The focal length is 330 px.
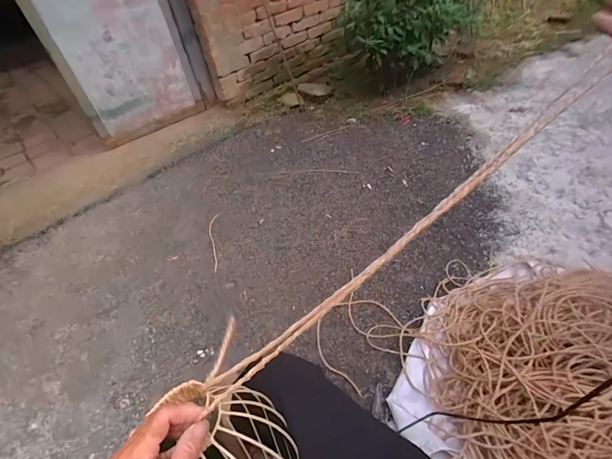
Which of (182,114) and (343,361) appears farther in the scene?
(182,114)

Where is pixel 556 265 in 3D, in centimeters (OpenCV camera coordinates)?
(82.2, 11.9, 106.6)

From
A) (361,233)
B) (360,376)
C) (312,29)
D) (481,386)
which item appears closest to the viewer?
(481,386)

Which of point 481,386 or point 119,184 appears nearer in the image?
point 481,386

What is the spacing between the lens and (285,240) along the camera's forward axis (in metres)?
1.298

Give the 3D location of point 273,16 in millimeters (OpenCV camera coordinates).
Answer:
(-206, -1336, 2039)

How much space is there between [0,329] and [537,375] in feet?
5.352

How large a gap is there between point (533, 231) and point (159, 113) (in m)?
2.095

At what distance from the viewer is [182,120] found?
2.125 meters

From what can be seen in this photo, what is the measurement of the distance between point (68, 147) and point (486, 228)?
2442 mm

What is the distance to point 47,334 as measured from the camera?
1.097 metres

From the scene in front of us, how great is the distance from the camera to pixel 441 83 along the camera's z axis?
231.8cm

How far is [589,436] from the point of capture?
65.6cm

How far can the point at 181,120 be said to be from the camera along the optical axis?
2120mm

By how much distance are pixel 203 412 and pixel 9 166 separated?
2.550 metres

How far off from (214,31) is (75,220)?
1314 mm

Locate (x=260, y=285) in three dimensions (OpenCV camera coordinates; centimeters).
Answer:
(-16.1, 19.7, 115.6)

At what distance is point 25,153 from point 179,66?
4.015 ft

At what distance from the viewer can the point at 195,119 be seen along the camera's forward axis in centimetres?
216.6

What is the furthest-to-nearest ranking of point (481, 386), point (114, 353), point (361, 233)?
1. point (361, 233)
2. point (114, 353)
3. point (481, 386)

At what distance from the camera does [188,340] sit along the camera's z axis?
3.392 ft

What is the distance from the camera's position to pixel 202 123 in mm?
2134

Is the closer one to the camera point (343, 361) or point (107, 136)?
point (343, 361)
